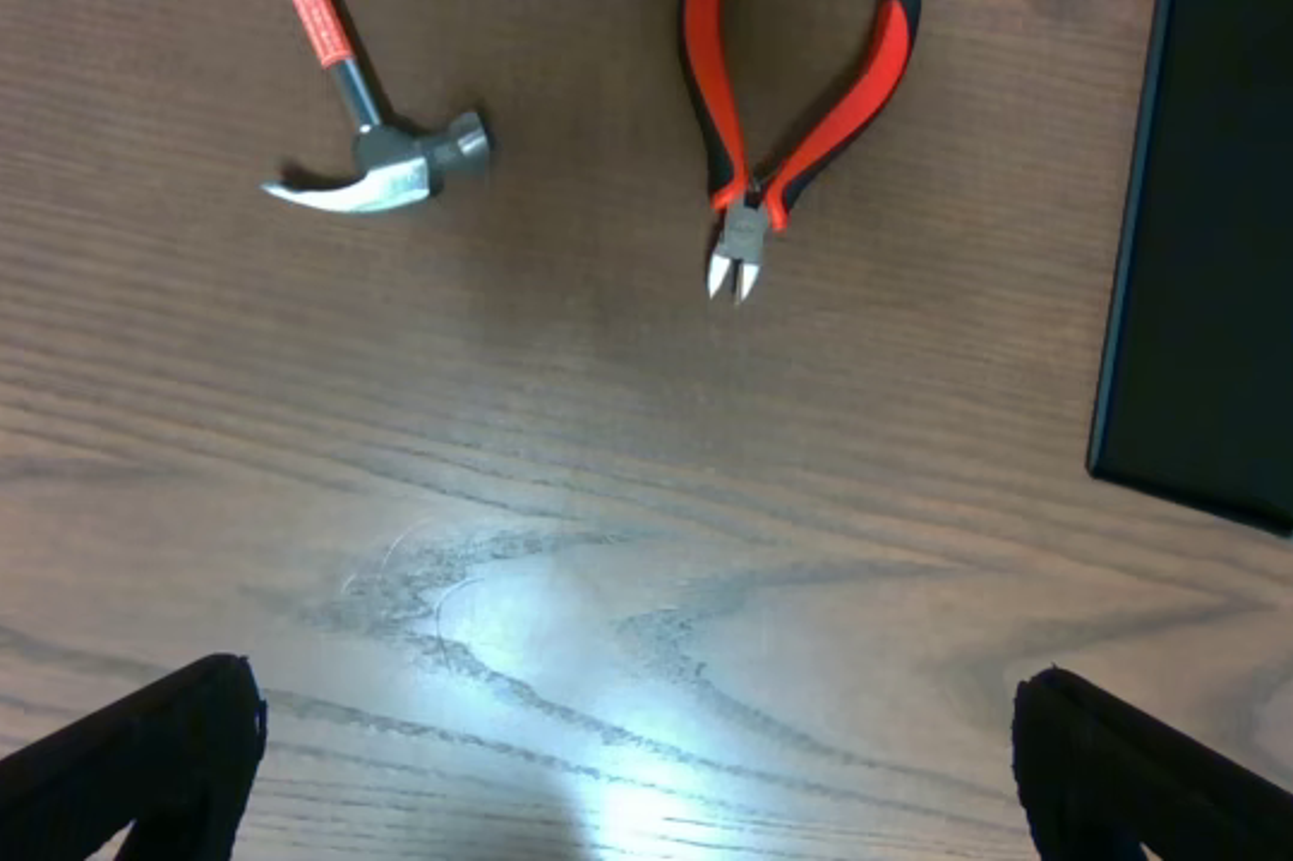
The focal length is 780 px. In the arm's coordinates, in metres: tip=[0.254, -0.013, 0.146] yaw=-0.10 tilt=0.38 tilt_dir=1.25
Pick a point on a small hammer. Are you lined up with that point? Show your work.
Small hammer: pixel (401, 157)
Going straight down, the gripper lands at: (599, 492)
Offset right in the picture: about -0.057 m
Offset up in the picture: about 0.100 m
Picture right, in the arm's axes = (cos(yaw), sin(yaw)) = (cos(-0.10), sin(-0.10)) = (0.995, -0.100)
Picture up, in the arm's axes = (-sin(yaw), cos(yaw)) = (0.100, 0.995)
Move = offset right * picture right + offset up * picture up = -0.057 * (0.995, -0.100) + 0.100 * (0.100, 0.995) = (-0.047, 0.105) m
Goal = tip + move = (0.254, -0.013) + (-0.047, 0.105) = (0.207, 0.092) m
Length of the move = sqrt((-0.047)^2 + 0.105^2) = 0.115 m
Lined up (within 0.02 m)? 0.115 >= 0.02, so no
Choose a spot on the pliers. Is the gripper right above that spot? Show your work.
Pliers: pixel (752, 197)
Going straight down, the gripper lands at: (599, 492)
Offset right in the picture: about 0.046 m
Offset up in the picture: about 0.092 m
Picture right, in the arm's axes = (cos(yaw), sin(yaw)) = (cos(-0.10), sin(-0.10)) = (0.995, -0.100)
Picture up, in the arm's axes = (-sin(yaw), cos(yaw)) = (0.100, 0.995)
Move = offset right * picture right + offset up * picture up = 0.046 * (0.995, -0.100) + 0.092 * (0.100, 0.995) = (0.055, 0.087) m
Goal = tip + move = (0.254, -0.013) + (0.055, 0.087) = (0.309, 0.074) m
Length of the move = sqrt(0.055^2 + 0.087^2) = 0.103 m
Lined up (within 0.02 m)? 0.103 >= 0.02, so no
